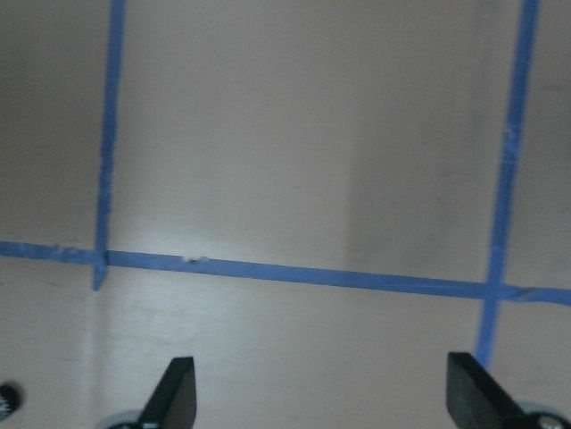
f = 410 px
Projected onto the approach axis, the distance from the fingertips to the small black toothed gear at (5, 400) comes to 11.2 centimeters.
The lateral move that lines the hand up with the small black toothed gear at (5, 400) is 20.5 centimeters to the left.
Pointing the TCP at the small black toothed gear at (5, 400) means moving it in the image down.
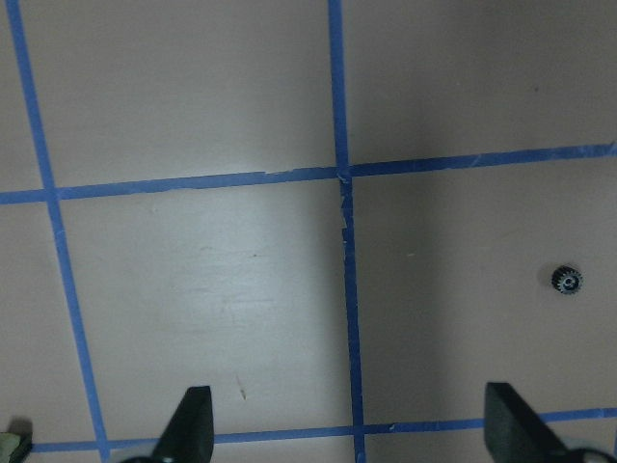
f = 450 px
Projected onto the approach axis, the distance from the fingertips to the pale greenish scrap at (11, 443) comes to 21.8 centimeters.
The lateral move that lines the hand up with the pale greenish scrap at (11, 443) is 28.2 centimeters to the left.
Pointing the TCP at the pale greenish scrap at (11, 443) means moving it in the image down.
